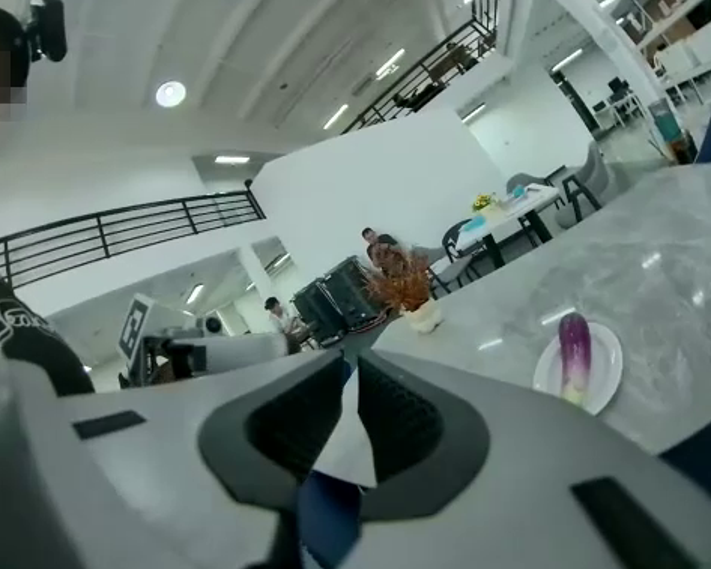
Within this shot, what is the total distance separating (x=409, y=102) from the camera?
390.4cm

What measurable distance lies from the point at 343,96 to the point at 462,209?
251.93 inches

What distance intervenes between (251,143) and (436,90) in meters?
5.039

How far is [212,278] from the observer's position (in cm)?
486.1

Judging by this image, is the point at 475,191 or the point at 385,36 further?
the point at 385,36

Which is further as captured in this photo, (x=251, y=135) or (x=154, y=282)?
(x=251, y=135)

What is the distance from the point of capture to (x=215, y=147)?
14.393ft

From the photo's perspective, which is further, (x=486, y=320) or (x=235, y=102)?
(x=235, y=102)

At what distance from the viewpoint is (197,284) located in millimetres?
4442

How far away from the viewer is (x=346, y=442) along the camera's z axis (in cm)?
46.6

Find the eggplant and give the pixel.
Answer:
(576, 350)

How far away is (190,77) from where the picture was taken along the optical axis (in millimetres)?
3037

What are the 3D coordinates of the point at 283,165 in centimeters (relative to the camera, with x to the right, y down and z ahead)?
(-142.9, -228.5, 390.5)

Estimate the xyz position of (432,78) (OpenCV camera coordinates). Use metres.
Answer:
(1.640, -4.186, 3.378)

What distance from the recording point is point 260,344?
16.6 centimetres

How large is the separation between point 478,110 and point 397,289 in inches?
221.42

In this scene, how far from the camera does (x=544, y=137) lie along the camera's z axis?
348.9cm

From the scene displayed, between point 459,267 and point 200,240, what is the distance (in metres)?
4.003
